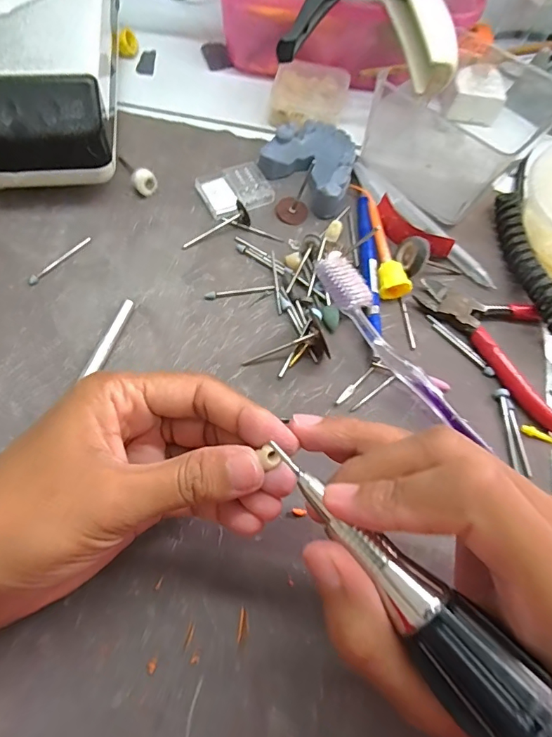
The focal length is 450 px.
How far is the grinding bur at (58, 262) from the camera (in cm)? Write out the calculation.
Opposite edges: (28, 284), (91, 237)
Actual span ≈ 4.7 cm
Span in pixels = √((91 − 28)² + (284 − 237)²) = 79 px
Depth = focal length × actual span ÷ span in pixels = 450 × 4.7 ÷ 79 = 26.8 cm
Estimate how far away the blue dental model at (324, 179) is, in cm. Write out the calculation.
Opposite edges: (261, 148), (341, 210)
Actual span ≈ 6.8 cm
Span in pixels = √((341 − 261)² + (210 − 148)²) = 101 px
Depth = focal length × actual span ÷ span in pixels = 450 × 6.8 ÷ 101 = 30.3 cm
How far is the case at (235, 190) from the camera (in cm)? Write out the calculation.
Opposite edges: (205, 205), (269, 182)
Actual span ≈ 4.6 cm
Span in pixels = √((269 − 205)² + (205 − 182)²) = 68 px
Depth = focal length × actual span ÷ span in pixels = 450 × 4.6 ÷ 68 = 30.4 cm
